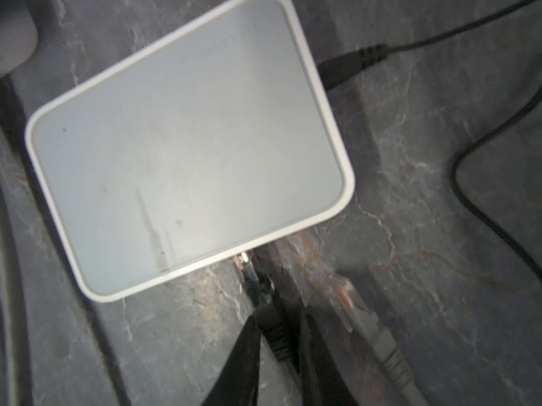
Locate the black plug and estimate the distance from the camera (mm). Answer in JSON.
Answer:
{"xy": [254, 283], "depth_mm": 92}

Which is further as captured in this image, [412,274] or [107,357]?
[107,357]

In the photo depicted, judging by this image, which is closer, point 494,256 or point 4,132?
point 494,256

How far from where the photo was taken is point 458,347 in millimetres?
89

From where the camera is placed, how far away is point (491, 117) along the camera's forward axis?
0.262 ft

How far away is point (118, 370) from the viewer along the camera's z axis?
11.6 centimetres

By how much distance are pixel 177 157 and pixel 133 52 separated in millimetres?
59

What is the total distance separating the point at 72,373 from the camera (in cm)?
12.1

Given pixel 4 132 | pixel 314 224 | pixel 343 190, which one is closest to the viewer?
pixel 343 190

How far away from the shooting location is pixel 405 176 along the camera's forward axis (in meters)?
0.087

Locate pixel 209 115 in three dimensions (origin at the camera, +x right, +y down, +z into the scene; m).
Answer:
(-0.019, -0.026, 0.075)

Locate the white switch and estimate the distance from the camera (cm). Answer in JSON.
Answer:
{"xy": [187, 146], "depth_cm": 7.7}

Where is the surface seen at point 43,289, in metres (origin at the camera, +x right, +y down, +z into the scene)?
(-0.111, 0.040, 0.119)

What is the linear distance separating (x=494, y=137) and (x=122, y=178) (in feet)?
0.432

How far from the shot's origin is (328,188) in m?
0.071

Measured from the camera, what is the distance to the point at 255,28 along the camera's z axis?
2.78 inches

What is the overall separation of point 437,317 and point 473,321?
0.50 inches

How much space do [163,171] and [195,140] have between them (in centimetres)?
1.5

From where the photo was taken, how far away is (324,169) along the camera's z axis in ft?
0.233
